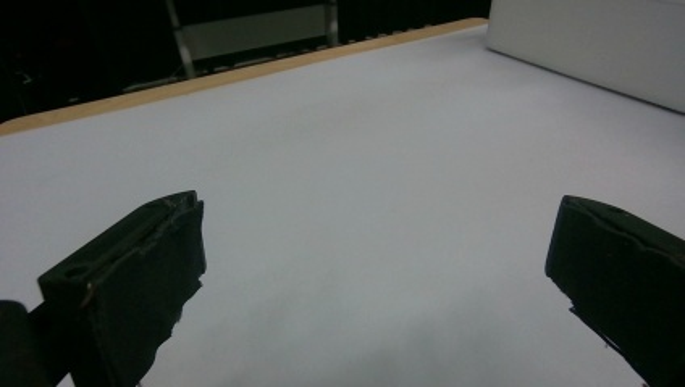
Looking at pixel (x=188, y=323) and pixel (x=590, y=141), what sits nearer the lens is pixel (x=188, y=323).
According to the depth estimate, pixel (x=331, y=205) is 25.1 cm from the camera.
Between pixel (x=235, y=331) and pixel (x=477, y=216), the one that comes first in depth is pixel (x=235, y=331).
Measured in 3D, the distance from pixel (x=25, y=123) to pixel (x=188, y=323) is 37.9 cm.
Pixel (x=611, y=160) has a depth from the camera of 28.6 cm.
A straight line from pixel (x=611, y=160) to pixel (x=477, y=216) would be 14.4 cm long.
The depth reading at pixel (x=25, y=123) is 39.4 cm.
